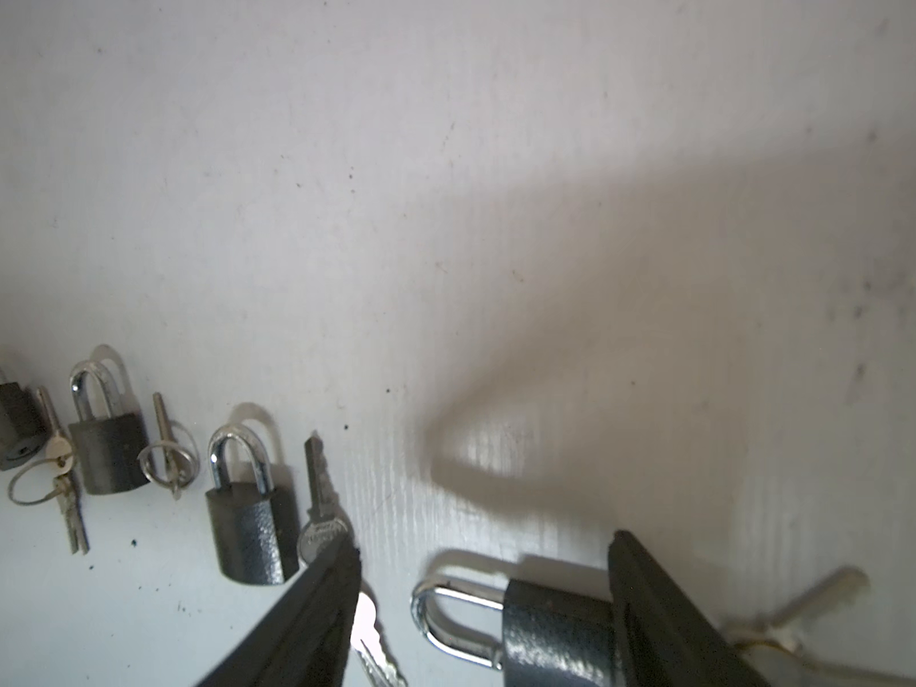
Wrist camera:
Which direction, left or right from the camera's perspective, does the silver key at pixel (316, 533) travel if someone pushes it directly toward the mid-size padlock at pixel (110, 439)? left
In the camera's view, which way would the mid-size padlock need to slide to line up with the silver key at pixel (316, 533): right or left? right
